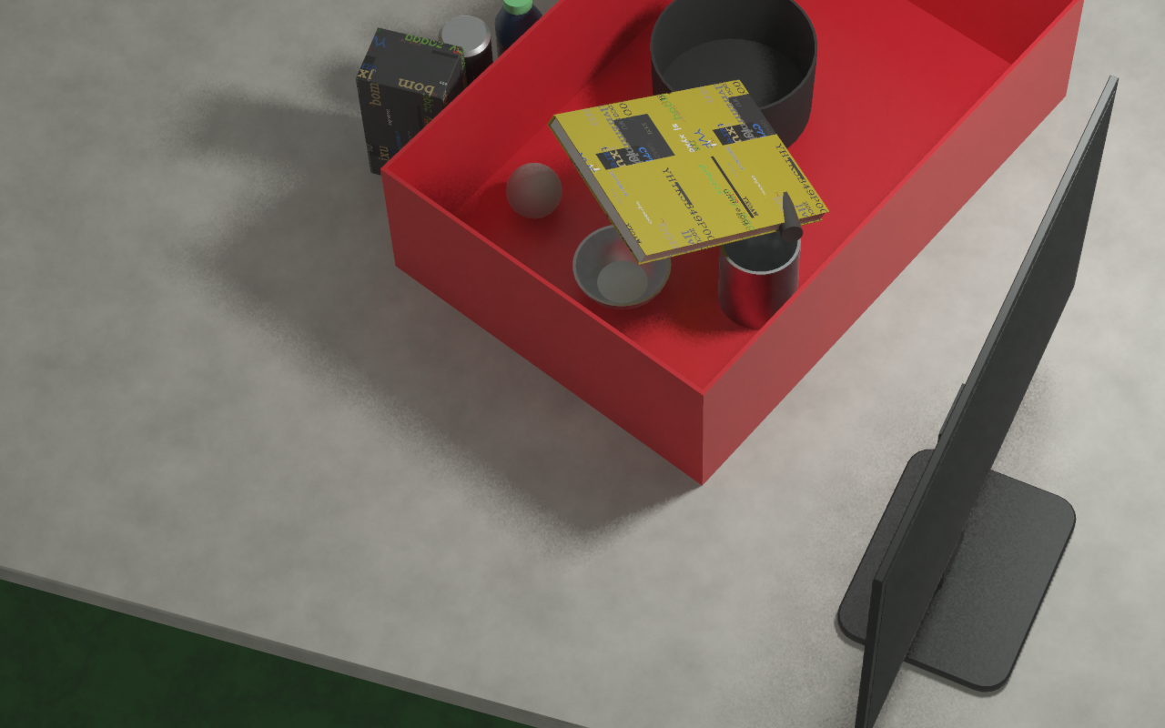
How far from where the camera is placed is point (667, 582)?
8.872 ft

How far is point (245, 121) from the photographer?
3.000m

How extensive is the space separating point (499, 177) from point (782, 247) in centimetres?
31.4

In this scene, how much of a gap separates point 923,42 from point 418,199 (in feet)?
2.019

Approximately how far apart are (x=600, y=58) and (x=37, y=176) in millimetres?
597

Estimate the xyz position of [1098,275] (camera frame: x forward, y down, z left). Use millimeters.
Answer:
(2869, -89, -516)

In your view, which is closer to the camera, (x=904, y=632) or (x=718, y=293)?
(x=904, y=632)

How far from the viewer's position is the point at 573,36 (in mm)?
2918

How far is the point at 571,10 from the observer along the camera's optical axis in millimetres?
2879

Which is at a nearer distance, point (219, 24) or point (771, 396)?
point (771, 396)

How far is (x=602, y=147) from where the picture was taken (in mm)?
2700

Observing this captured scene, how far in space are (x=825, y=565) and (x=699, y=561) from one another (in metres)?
0.119

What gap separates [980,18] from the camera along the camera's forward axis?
9.794ft

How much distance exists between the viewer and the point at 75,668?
3593mm

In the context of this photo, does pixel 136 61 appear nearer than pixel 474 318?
No

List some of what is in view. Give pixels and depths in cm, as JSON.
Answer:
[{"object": "book", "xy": [685, 169], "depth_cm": 273.6}, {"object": "pot", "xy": [746, 55], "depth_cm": 301.3}]

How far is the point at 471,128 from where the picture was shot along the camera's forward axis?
2.851 m

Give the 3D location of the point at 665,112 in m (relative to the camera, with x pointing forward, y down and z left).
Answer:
(2.773, -0.244, -0.081)
